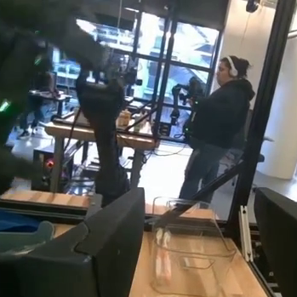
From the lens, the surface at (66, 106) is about 375 cm away.
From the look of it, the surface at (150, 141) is 204 cm from the camera.
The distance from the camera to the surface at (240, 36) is 413 cm.
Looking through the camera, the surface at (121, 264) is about 7 cm away.
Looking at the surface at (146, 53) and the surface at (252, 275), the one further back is the surface at (146, 53).
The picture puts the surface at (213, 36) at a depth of 407 cm.
